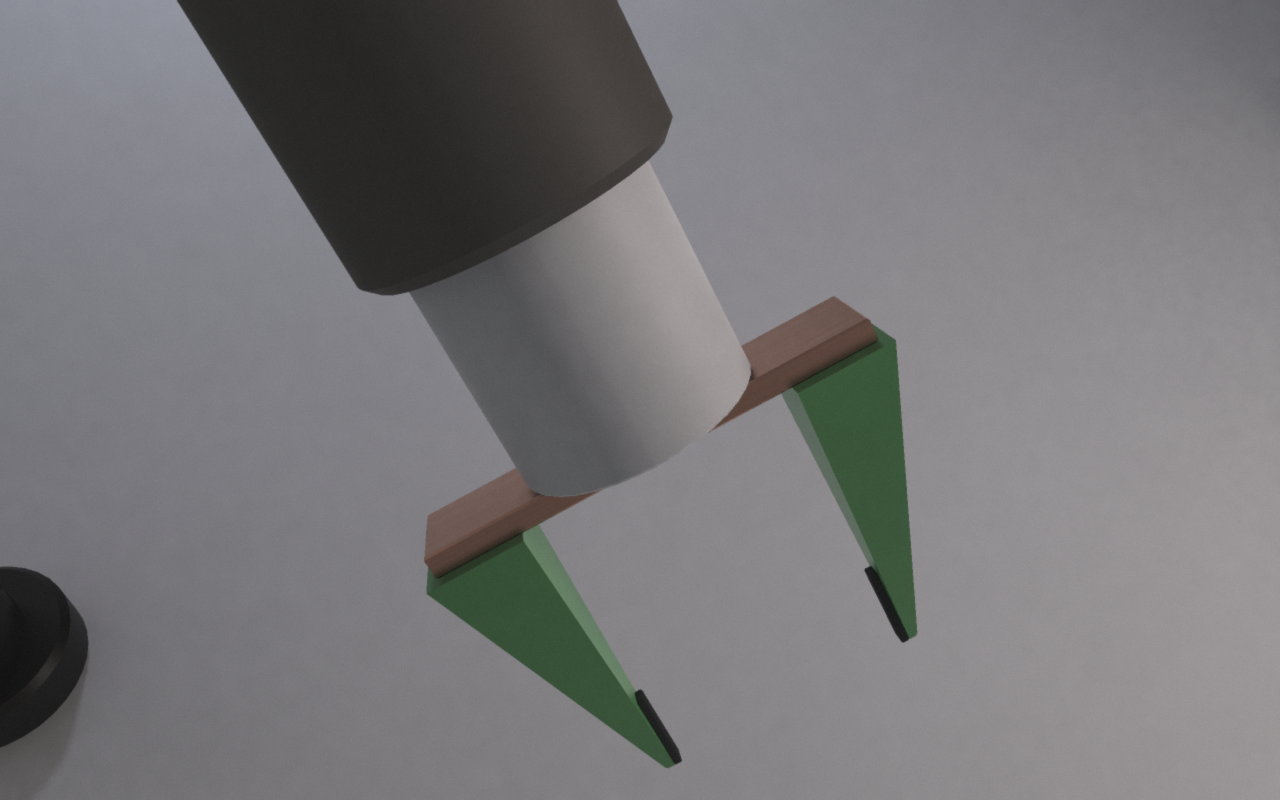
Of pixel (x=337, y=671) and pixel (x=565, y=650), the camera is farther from pixel (x=337, y=671).
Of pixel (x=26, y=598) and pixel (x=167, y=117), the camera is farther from pixel (x=167, y=117).
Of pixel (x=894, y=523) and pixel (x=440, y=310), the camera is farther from pixel (x=894, y=523).
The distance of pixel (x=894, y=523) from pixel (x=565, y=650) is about 0.082 metres.
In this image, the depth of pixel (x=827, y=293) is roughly 0.842 metres.
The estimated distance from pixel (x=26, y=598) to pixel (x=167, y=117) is 0.519 metres.
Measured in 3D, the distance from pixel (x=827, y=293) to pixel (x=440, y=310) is 0.659 metres.
